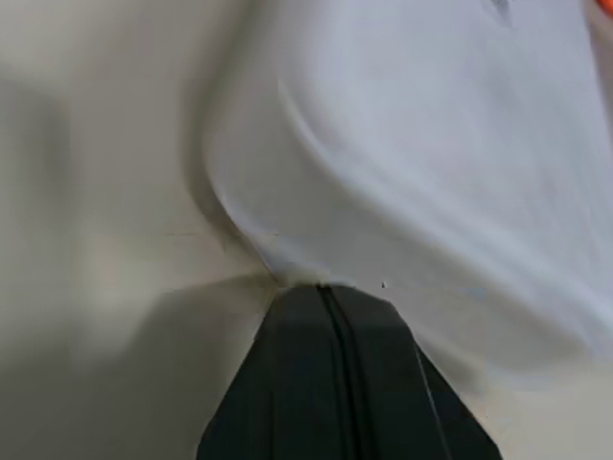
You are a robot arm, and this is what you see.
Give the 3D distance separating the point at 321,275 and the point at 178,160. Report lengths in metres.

0.032m

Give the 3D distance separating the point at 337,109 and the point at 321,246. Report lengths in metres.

0.020m

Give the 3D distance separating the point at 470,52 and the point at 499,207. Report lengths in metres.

0.037m

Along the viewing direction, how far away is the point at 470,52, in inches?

5.0in

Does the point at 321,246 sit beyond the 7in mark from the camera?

no

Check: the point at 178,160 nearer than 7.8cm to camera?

no

